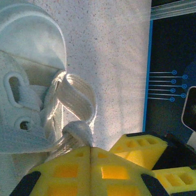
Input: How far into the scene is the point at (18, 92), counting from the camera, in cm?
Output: 10.2 cm
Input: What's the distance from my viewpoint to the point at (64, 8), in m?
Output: 0.208 m
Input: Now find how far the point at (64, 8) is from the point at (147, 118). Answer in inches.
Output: 23.6 in
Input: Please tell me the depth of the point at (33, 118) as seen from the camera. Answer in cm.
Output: 10.4 cm
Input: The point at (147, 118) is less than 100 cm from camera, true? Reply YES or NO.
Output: YES
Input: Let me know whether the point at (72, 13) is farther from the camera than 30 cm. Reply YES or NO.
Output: NO
